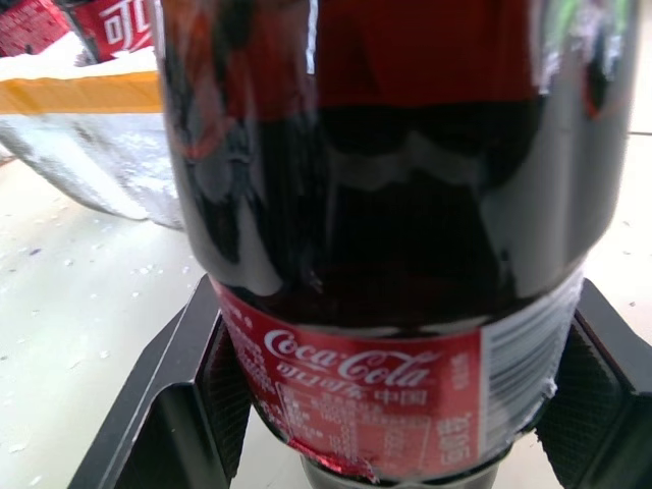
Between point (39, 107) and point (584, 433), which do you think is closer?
point (584, 433)

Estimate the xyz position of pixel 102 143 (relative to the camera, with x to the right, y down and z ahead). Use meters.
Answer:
(-0.103, -0.047, 0.187)

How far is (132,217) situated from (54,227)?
0.075m

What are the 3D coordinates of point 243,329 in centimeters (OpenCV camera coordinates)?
(-1.1, 1.2, 5.5)

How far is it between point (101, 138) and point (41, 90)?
1.12 inches

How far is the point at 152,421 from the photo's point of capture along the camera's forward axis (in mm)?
55

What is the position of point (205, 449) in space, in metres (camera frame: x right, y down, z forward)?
(-0.018, 0.032, 0.061)

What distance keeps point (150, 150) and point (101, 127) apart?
0.96 inches

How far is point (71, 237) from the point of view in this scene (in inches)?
10.41

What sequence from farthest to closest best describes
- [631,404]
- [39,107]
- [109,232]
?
[109,232] > [39,107] > [631,404]

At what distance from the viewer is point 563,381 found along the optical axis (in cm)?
6.5

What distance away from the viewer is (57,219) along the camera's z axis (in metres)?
0.285

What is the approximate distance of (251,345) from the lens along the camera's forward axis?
0.184ft

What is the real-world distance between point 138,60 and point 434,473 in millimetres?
156

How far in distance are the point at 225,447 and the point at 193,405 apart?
0.012m

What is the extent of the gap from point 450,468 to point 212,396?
0.121 ft

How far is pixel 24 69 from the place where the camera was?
174mm

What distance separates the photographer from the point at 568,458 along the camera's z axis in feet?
0.209

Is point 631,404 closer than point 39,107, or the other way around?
point 631,404

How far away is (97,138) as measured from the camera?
18.5 cm

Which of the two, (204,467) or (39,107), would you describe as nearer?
(204,467)

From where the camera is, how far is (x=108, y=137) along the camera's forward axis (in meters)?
0.180

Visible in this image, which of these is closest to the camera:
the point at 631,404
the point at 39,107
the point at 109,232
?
the point at 631,404
